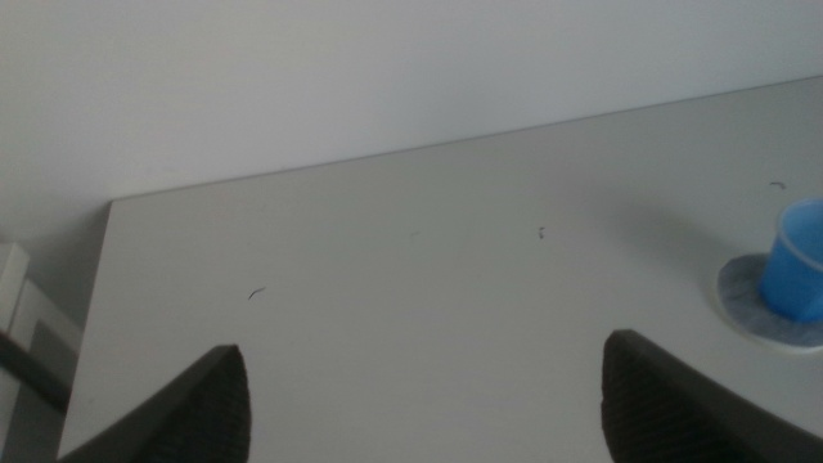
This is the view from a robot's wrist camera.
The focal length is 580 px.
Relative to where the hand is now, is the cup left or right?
Right, as far as I can tell.

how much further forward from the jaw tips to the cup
Roughly 10.6 inches ahead of the tips.

